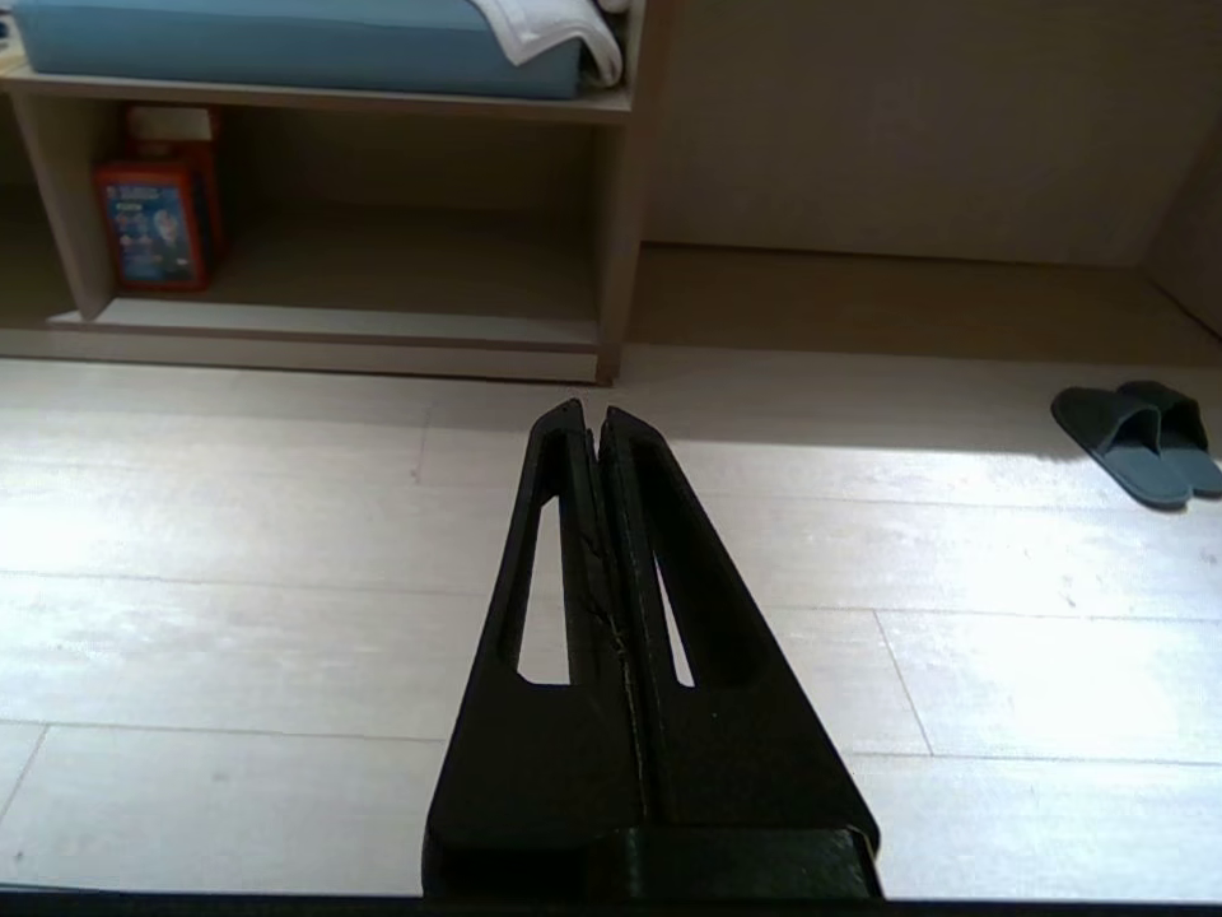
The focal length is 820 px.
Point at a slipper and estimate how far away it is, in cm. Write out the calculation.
Position in the image: (1106, 418)
Opposite edges: (1079, 387), (1189, 497)
Span in the image = √((1189 - 1079)² + (497 - 387)²) = 156 px
Real span ≈ 23.0 cm
Depth = focal length × real span / span in the image = 820 × 23.0 / 156 = 120.9 cm
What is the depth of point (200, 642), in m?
0.897
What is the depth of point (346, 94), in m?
1.042
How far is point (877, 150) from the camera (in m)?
1.598
